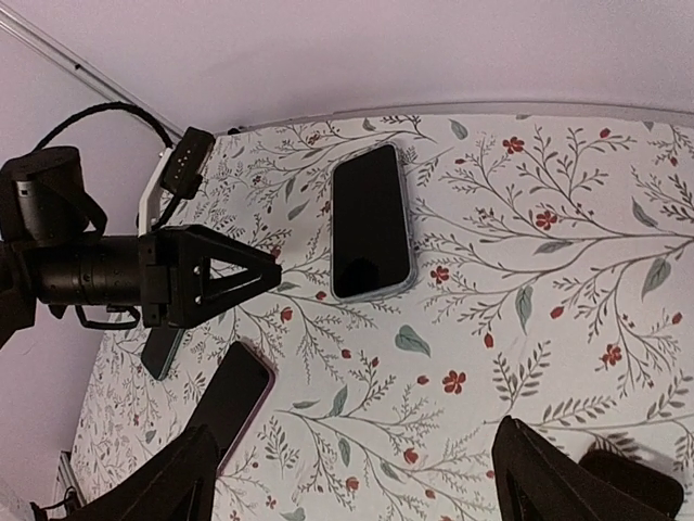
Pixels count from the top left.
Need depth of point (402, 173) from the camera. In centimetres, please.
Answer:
32.6 centimetres
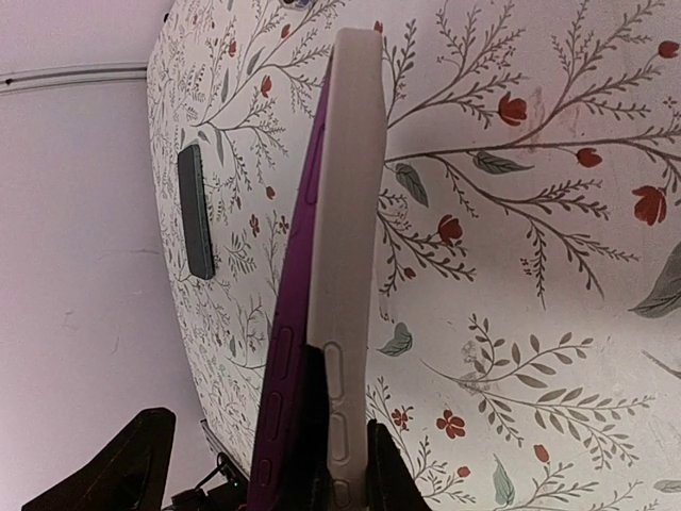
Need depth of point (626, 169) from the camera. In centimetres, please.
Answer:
8.3 centimetres
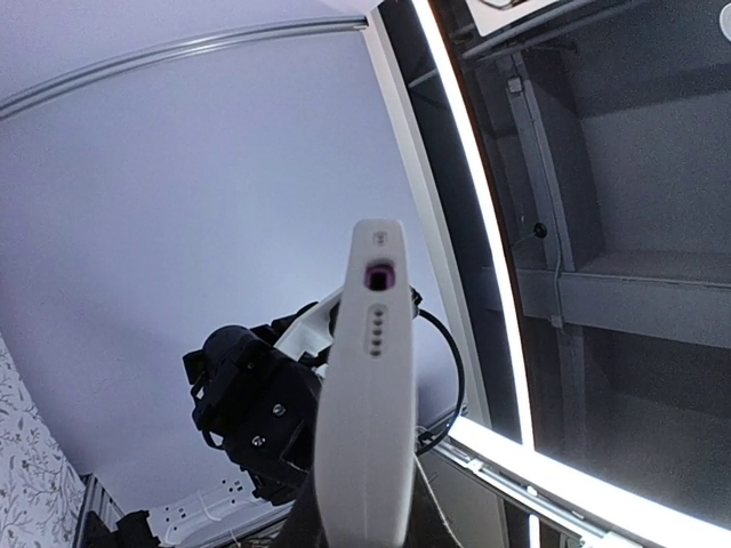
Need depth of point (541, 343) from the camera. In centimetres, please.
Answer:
268.4 centimetres
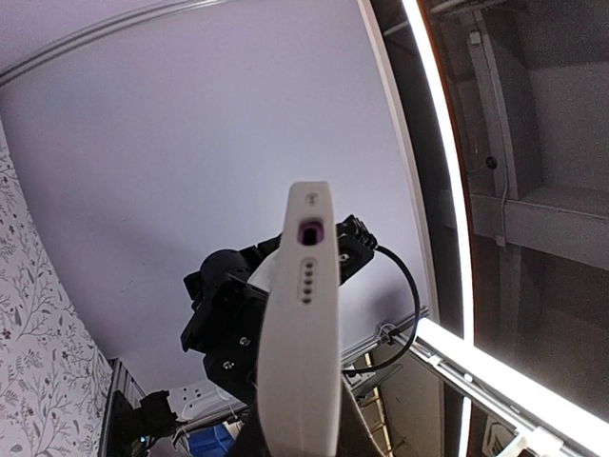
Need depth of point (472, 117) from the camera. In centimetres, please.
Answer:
243.9 centimetres
